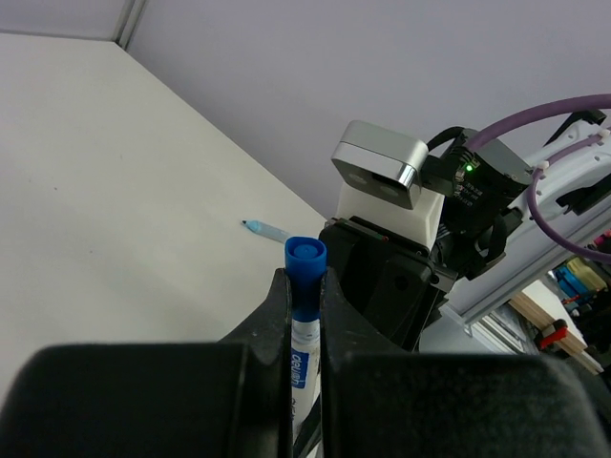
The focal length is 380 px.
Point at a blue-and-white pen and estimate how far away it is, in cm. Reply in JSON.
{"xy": [260, 228], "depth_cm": 61.8}
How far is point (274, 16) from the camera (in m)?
0.739
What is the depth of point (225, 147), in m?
0.764
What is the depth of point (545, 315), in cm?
106.7
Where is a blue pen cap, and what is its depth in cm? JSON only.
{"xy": [304, 252], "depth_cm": 13.8}
